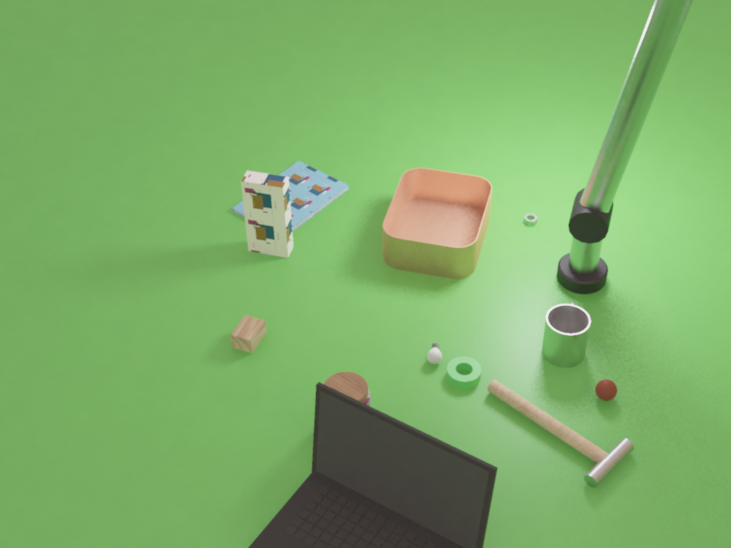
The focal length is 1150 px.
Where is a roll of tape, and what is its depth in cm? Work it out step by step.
Position in the image: (461, 379)
Edges: (447, 372), (480, 372)
Size in pixels = 480 - 447 = 33 px
Actual size ≈ 6.2 cm
Distance = focal length × actual size / size in pixels = 1150 × 6.2 / 33 = 216.1 cm
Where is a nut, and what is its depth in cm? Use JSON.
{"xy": [530, 220], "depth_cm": 246.7}
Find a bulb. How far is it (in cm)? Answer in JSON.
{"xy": [435, 354], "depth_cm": 215.6}
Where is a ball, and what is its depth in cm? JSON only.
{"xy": [606, 389], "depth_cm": 207.4}
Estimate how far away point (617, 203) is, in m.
2.53
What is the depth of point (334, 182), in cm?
257.9
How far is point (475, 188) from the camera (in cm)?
248.9
